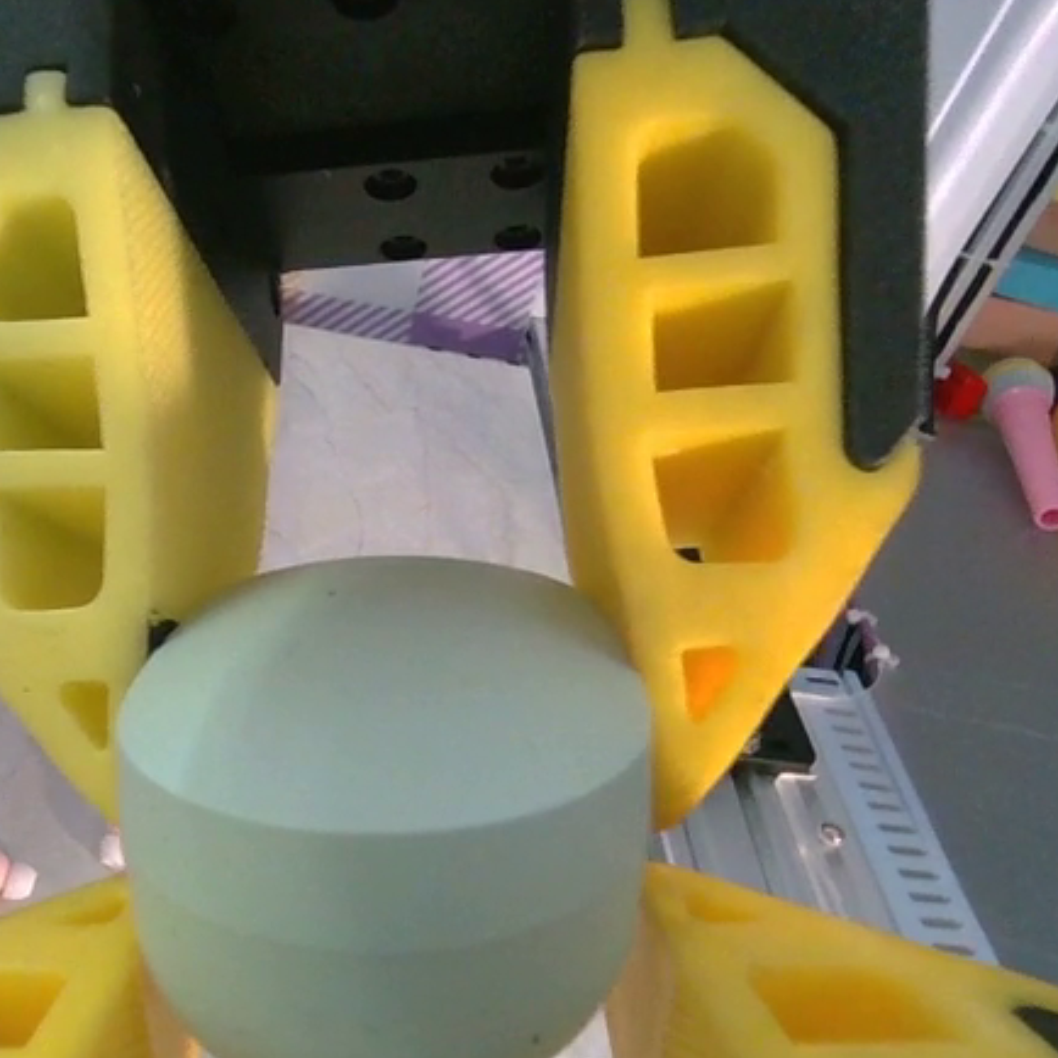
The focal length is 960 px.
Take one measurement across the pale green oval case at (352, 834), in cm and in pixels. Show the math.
Real span ≈ 4.0 cm
Endpoints: (123, 842), (647, 825)
Span in the image = sqrt((647 - 123)^2 + (842 - 825)^2) = 524 px
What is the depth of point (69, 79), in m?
0.076
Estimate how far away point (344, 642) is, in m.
0.077
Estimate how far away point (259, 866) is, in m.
0.065
